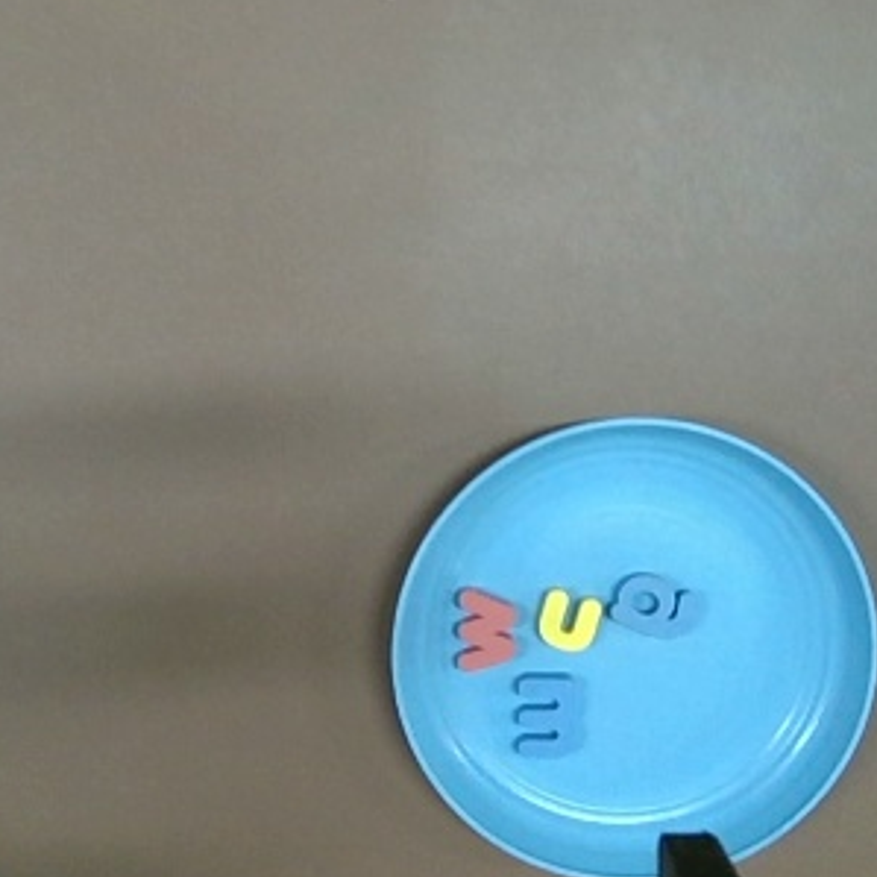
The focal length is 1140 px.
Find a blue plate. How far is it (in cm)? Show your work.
Pixel: (635, 652)
Edge pixels: (394, 651), (875, 651)
Size in the image = 875 - 394 = 481 px
Actual size: about 19.7 cm
Distance = focal length * actual size / size in the image = 1140 * 19.7 / 481 = 46.7 cm
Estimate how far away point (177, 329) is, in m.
0.479
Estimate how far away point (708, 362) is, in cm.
47.1
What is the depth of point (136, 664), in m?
0.499
